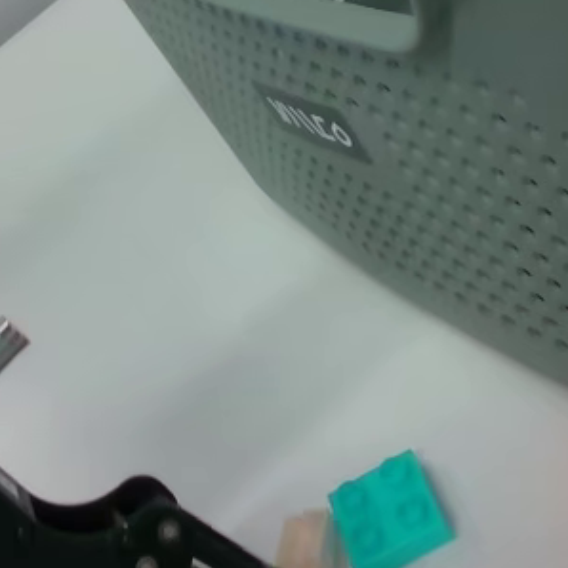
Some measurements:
### Estimate the distance that separates the teal block at (387, 515) and the small dark label at (321, 124). Answer in a sentence.
The vector from the teal block at (387, 515) to the small dark label at (321, 124) has a length of 12.2 centimeters.

### Can I get the width of the teal block at (387, 515)? Answer in a sentence.
The span of the teal block at (387, 515) from edge to edge is 3.1 centimeters.

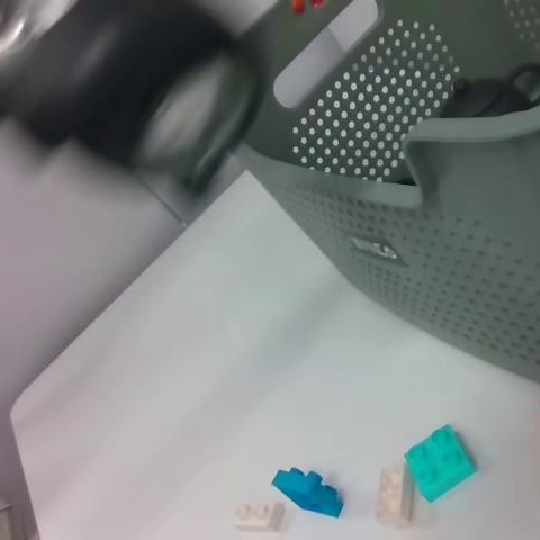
### Estimate the distance that separates the small white block at (255, 518) and the blue block at (303, 489). Answer in a sentence.
The vector from the small white block at (255, 518) to the blue block at (303, 489) has a length of 5.8 centimeters.

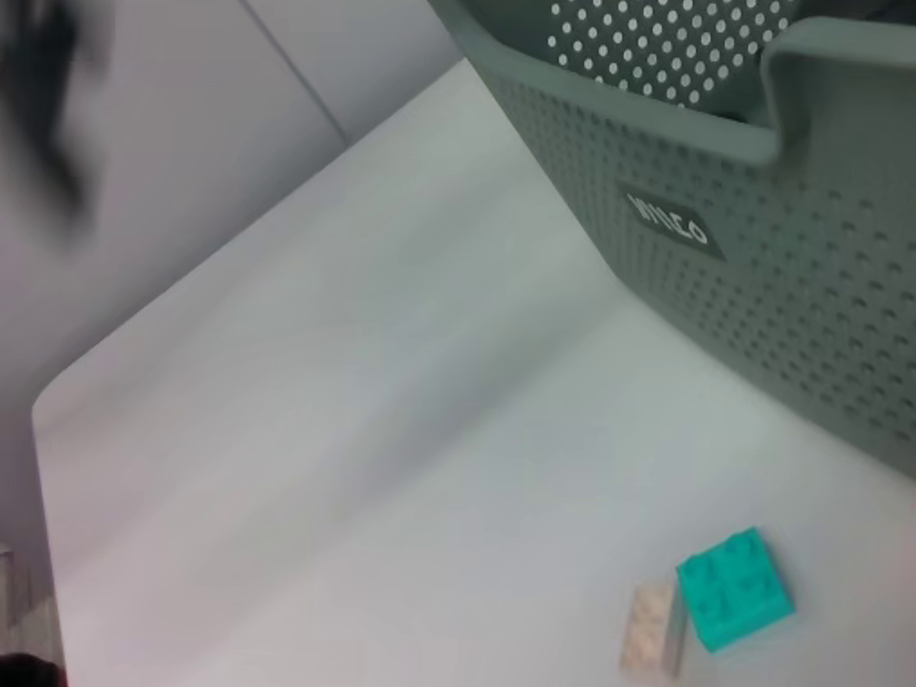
### Estimate the distance that separates the small white block at (655, 632) and the teal block at (734, 595). Answer in a sentence.
The vector from the small white block at (655, 632) to the teal block at (734, 595) has a length of 3.0 centimeters.

